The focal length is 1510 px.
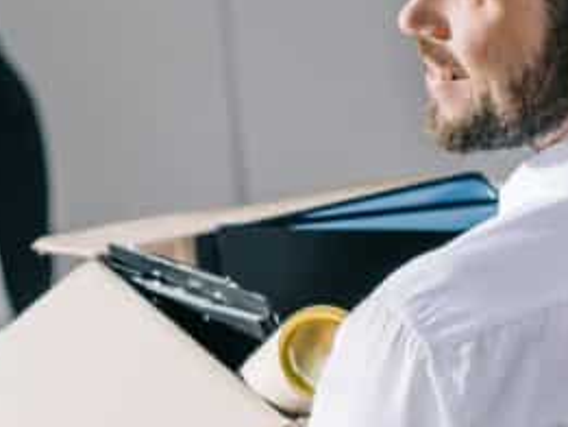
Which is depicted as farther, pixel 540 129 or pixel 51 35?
pixel 51 35

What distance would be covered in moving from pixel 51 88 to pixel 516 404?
3001mm

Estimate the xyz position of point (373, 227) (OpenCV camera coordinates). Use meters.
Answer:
(0.09, 0.01, 1.51)

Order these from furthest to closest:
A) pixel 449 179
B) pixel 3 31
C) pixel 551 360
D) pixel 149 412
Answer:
pixel 3 31
pixel 449 179
pixel 149 412
pixel 551 360

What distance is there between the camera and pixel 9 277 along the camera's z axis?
2994 mm

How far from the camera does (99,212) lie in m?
3.89

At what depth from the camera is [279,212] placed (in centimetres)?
149

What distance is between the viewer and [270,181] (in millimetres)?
4021

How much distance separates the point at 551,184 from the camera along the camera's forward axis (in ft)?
3.14

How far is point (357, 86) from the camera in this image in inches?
159

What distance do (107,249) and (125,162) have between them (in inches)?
99.6

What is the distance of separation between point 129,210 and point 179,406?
277 centimetres

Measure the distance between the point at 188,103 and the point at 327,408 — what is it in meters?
3.03

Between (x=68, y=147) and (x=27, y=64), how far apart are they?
24cm

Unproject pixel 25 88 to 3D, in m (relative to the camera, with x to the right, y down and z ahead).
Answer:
(-0.53, -0.26, 3.05)

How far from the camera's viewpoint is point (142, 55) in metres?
3.82

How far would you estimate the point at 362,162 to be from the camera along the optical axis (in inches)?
162

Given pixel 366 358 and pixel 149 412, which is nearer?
pixel 366 358

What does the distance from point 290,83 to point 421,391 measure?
123 inches

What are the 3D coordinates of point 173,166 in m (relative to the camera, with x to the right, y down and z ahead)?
(-0.29, -0.12, 3.93)

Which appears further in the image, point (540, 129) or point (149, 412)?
point (149, 412)

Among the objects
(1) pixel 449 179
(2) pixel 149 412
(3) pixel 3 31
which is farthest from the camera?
(3) pixel 3 31

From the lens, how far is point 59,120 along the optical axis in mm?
3779
